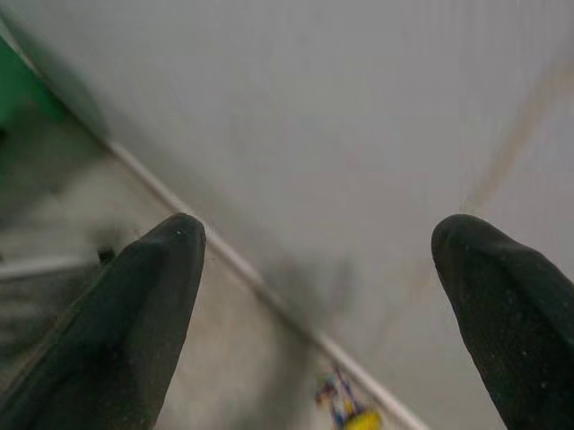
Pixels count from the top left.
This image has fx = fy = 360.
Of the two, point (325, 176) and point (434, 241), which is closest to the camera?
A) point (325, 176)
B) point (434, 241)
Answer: B
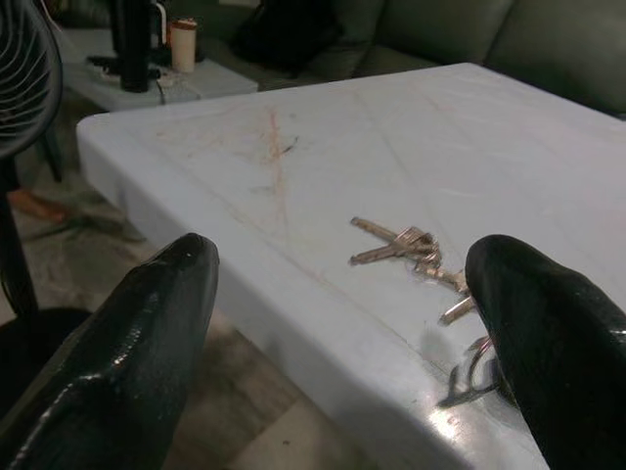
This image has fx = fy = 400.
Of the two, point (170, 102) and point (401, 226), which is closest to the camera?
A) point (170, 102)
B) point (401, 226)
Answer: B
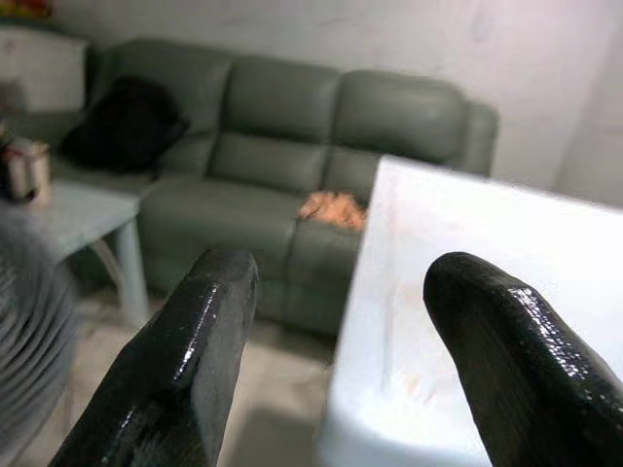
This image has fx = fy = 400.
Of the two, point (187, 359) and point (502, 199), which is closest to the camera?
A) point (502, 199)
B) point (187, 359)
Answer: B
